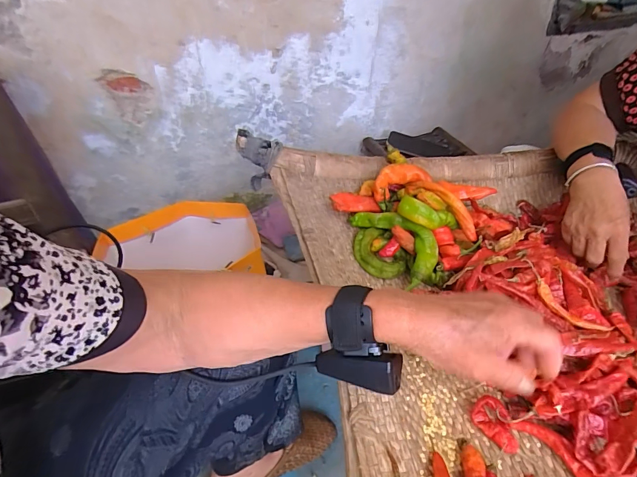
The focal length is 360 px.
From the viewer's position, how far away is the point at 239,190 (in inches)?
35.31

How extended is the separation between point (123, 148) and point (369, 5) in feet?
1.846

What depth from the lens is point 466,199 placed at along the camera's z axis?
516mm

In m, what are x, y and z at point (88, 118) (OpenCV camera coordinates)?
(-0.399, -0.210, 0.679)

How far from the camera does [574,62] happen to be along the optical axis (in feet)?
3.689

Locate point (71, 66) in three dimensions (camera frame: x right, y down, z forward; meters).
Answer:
(-0.400, -0.282, 0.636)

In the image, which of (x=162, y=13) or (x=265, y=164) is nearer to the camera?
(x=265, y=164)

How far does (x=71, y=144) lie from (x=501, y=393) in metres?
0.776

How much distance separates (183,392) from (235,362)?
60 mm

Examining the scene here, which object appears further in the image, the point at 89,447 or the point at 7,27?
the point at 7,27

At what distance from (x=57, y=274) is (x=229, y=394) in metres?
0.181

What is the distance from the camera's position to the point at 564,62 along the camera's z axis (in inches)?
43.51

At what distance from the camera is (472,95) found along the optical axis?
1.041 m

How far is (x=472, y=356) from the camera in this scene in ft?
0.816

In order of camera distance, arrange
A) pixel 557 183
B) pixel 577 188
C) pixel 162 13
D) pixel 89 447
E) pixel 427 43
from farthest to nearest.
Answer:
pixel 427 43
pixel 162 13
pixel 557 183
pixel 577 188
pixel 89 447

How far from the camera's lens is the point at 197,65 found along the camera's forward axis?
70.8 centimetres

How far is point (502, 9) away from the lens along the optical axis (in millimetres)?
846

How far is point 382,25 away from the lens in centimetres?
77.0

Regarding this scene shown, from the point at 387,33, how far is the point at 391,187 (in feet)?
1.529

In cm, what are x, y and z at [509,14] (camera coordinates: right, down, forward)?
(48.7, -57.1, 87.0)

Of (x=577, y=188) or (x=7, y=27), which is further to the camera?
(x=7, y=27)

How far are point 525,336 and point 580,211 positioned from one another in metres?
0.296

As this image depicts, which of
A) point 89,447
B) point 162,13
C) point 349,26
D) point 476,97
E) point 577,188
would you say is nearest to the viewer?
point 89,447
